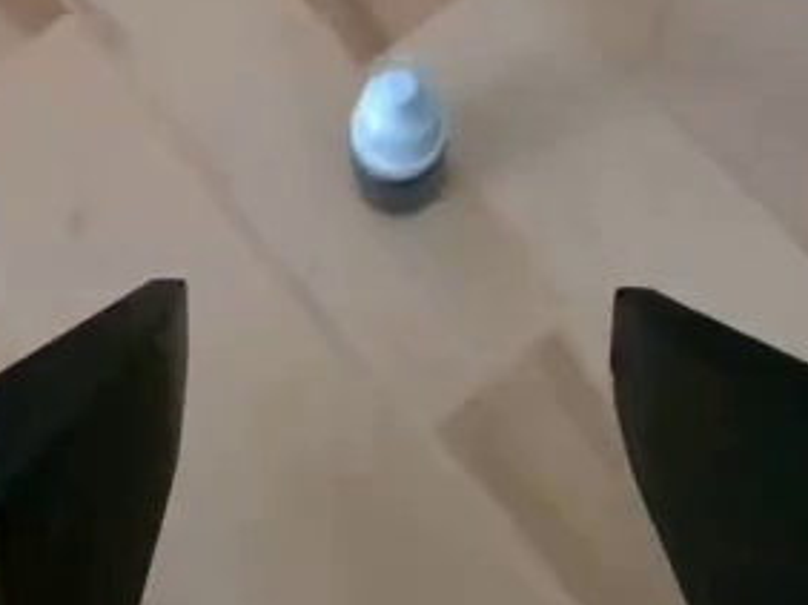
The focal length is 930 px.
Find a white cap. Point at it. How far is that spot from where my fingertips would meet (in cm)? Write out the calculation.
Where the fingertips would meet: at (420, 334), depth ≈ 11.0 cm
White cap: at (399, 116), depth ≈ 16.0 cm
Ahead = object depth - fingertip depth = 16.0 - 11.0 = 5.0 cm
Right of the fingertips ≈ 0.1 cm
Down from the fingertips ≈ -2.9 cm
Total distance = √(ahead² + right² + down²) = √(5.0² + 0.1² + (-2.9)²) = 5.8 cm
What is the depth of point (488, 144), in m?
0.202
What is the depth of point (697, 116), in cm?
20.0
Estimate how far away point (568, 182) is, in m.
0.198
